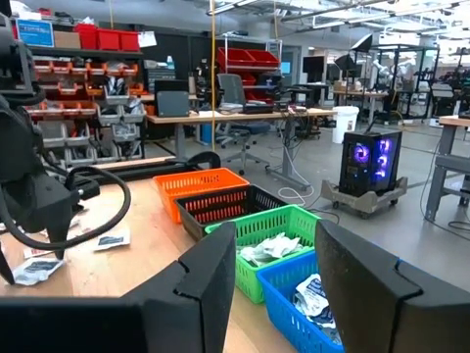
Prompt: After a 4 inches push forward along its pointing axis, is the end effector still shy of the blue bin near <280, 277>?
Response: Yes.

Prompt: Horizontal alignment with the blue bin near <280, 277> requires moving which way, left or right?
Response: Right.

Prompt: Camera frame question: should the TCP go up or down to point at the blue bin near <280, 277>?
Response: Down.

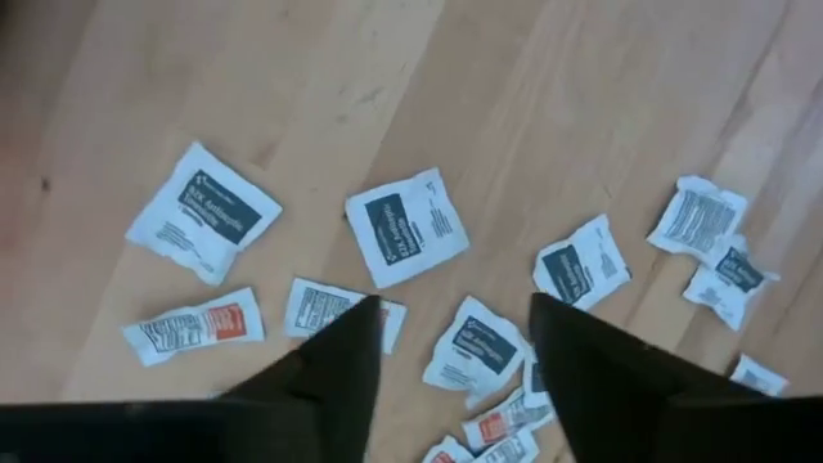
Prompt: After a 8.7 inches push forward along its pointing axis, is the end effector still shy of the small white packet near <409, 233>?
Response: No.

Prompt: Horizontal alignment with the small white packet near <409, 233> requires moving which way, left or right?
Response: Left.

